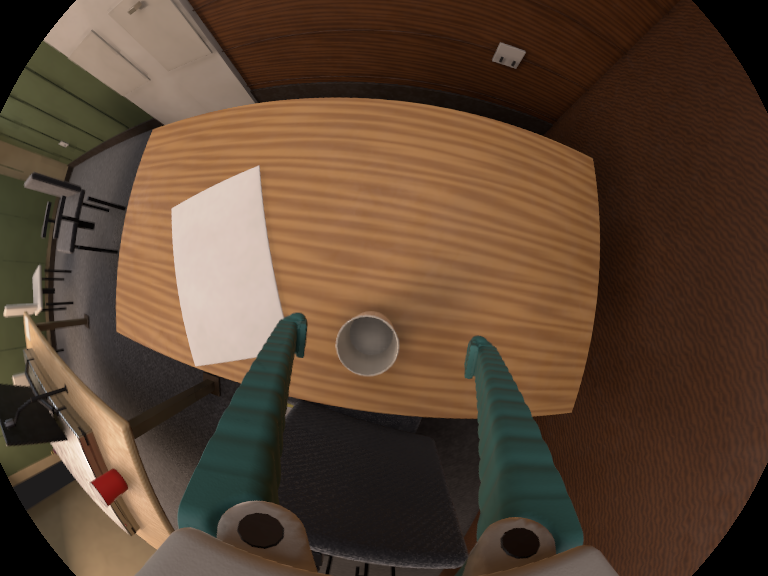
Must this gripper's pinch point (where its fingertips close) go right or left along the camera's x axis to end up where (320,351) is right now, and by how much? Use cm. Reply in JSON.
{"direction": "left", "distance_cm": 11.3}

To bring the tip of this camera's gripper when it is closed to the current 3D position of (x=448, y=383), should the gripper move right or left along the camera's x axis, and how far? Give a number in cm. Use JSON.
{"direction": "right", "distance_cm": 11.0}

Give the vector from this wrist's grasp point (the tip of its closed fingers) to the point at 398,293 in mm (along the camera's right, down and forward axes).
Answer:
(20, -58, 122)

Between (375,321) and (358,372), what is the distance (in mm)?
104

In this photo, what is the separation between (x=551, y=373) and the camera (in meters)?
0.415

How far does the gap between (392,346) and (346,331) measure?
2.93 inches

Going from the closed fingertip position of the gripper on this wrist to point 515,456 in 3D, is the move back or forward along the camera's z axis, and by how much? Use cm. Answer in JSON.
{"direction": "back", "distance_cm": 22.8}

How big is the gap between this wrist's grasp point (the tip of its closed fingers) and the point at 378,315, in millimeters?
71

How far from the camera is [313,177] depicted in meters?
0.416

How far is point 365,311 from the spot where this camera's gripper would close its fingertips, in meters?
0.130

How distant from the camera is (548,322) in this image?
1.359 ft

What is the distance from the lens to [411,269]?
41.6 centimetres

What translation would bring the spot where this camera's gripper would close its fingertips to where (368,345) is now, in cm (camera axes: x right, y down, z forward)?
(-2.9, 2.8, 11.9)

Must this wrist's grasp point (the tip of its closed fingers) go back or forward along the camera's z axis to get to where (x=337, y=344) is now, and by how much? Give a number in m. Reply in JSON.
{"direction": "forward", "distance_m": 0.033}

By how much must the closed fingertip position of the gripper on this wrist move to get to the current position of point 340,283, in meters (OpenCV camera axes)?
(-0.076, -0.075, 0.122)

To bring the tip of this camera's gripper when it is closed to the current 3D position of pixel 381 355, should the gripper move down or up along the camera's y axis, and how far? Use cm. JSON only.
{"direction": "down", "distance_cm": 4.1}

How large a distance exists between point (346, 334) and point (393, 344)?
2.93 inches

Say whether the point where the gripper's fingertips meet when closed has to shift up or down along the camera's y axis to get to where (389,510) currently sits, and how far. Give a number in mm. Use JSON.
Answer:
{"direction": "down", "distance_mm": 366}

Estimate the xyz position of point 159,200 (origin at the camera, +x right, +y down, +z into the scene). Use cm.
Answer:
(-54.6, -21.3, 42.1)

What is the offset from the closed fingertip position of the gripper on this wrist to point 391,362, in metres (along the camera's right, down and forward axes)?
(0.007, 0.033, 0.037)
